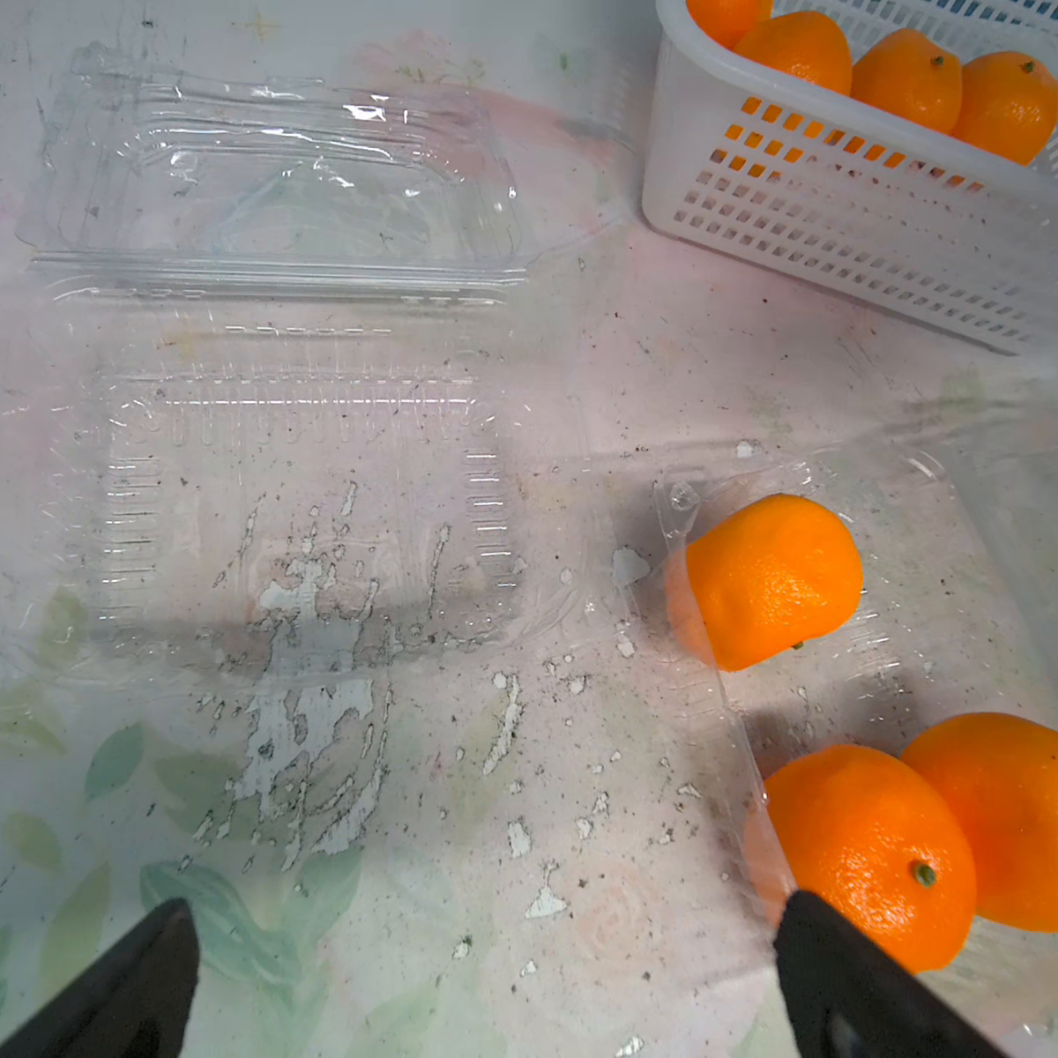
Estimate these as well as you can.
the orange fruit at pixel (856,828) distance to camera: 20.5 cm.
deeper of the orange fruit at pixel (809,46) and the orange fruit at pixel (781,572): The orange fruit at pixel (809,46).
